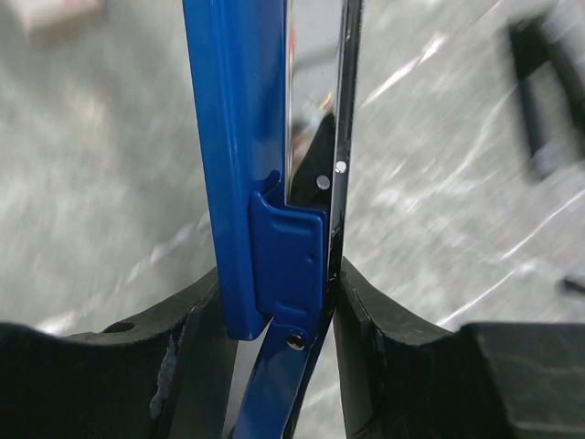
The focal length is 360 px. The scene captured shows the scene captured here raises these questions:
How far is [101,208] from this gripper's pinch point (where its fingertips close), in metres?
0.09

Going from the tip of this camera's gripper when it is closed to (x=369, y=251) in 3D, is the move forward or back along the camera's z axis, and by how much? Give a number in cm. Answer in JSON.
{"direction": "forward", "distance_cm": 9.8}

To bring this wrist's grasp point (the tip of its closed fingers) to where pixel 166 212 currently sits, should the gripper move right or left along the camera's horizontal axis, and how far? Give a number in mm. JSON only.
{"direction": "left", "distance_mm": 60}

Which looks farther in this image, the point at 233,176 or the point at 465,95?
the point at 465,95

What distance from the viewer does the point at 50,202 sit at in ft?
0.50

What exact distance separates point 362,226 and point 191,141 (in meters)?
0.12

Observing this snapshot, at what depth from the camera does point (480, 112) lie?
0.31 metres

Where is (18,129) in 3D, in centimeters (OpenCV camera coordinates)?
(-11.4, -3.6, 14.5)

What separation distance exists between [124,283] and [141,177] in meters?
0.05

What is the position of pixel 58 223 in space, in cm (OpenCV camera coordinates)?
(-10.4, 0.3, 15.3)

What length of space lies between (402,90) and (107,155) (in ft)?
0.65

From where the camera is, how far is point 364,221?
243 millimetres

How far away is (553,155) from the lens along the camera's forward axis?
336 mm

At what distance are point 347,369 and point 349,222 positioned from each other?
15.9 cm

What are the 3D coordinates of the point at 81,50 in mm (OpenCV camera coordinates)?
(-95, -73, 156)

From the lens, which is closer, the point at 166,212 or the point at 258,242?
the point at 258,242

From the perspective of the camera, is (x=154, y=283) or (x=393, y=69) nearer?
(x=154, y=283)

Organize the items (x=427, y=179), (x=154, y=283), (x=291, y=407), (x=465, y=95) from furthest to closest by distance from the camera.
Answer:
(x=465, y=95) > (x=427, y=179) > (x=154, y=283) > (x=291, y=407)

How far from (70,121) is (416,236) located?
0.748 feet

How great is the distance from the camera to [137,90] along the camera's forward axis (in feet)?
0.55

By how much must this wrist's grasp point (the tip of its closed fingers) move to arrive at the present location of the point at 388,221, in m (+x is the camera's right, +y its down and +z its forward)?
(0.069, -0.015, 0.106)

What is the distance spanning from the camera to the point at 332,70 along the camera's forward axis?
8.8 centimetres

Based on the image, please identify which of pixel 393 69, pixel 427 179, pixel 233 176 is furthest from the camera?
pixel 427 179

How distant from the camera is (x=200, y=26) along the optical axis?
0.08 metres

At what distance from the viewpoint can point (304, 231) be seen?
9.8 cm

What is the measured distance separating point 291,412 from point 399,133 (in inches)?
7.93

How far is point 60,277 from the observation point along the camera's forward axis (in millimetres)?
154
